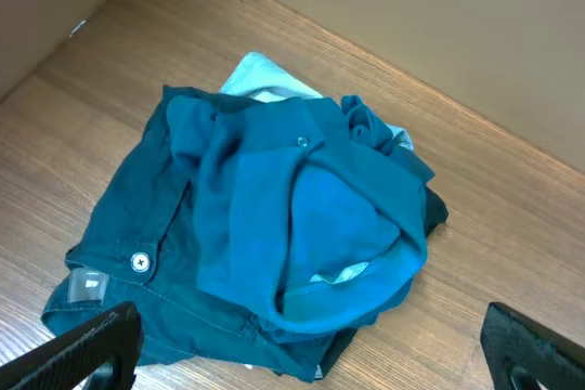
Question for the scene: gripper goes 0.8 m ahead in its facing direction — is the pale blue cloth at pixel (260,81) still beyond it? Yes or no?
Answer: no
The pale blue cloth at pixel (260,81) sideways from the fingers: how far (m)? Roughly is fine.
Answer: Estimate: 0.06 m left.
